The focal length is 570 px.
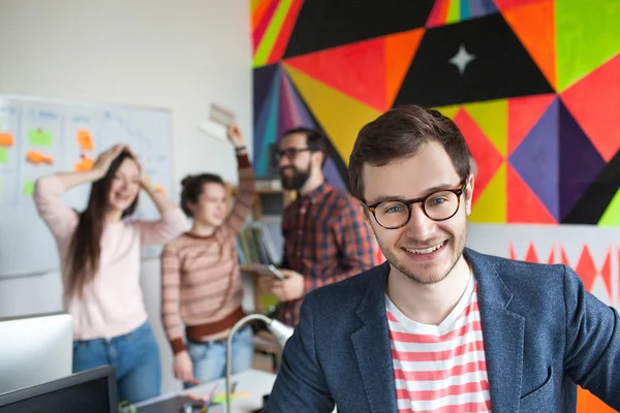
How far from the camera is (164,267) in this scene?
9.39 feet

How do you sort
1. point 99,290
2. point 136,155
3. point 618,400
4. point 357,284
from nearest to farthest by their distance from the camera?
1. point 618,400
2. point 357,284
3. point 99,290
4. point 136,155

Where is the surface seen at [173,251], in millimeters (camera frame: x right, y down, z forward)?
(-700, 230, 2895)

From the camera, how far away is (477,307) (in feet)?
3.98

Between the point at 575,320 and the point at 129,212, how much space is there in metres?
2.41

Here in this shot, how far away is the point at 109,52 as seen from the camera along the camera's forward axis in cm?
330

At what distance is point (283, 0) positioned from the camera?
393cm

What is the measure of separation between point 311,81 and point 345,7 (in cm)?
51

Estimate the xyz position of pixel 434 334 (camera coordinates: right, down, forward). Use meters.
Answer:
(0.26, 0.27, 1.19)

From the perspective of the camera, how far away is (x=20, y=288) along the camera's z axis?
9.61ft

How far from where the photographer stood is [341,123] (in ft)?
11.7

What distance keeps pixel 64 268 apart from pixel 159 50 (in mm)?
1503

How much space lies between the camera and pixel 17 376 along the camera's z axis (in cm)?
130

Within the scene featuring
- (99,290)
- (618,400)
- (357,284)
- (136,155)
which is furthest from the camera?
(136,155)

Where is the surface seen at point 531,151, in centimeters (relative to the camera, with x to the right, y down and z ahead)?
(107, -27, 274)

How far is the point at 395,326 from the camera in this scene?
124 cm

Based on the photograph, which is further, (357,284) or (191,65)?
(191,65)

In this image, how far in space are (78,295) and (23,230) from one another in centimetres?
48

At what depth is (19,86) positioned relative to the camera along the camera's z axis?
2.92 meters

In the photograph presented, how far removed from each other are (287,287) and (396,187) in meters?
1.70

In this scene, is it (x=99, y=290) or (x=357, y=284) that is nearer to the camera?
(x=357, y=284)

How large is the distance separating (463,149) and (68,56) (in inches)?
104

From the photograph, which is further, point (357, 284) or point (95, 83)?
point (95, 83)
